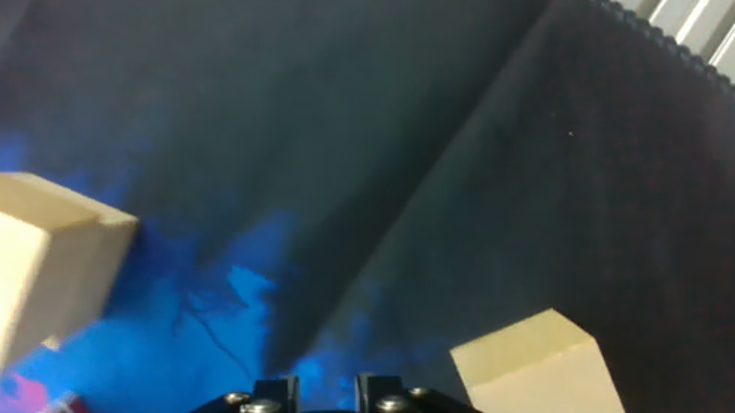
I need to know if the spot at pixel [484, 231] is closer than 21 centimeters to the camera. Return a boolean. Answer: false
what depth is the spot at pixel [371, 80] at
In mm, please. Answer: 351
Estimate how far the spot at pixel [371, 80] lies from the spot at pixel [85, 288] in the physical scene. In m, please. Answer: 0.172
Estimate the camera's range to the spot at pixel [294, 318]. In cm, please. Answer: 35.8
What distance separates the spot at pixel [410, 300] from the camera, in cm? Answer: 35.9
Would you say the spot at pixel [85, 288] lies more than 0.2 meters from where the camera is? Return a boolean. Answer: true
